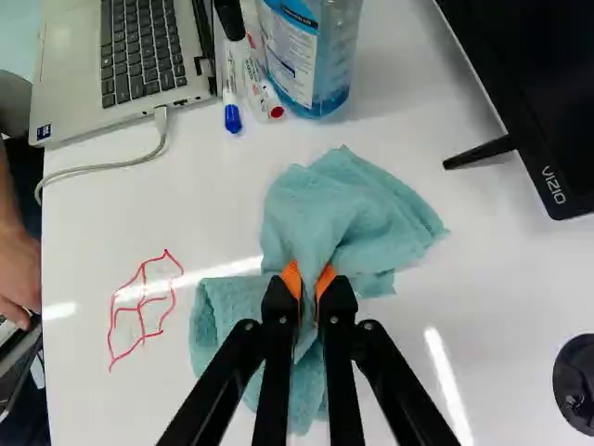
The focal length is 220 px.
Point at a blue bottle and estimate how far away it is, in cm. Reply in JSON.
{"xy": [308, 34], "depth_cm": 16.6}
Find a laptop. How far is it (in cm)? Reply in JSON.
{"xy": [116, 59], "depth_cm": 26.5}
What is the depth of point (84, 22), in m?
0.283
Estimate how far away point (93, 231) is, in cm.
23.3
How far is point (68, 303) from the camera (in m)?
0.217
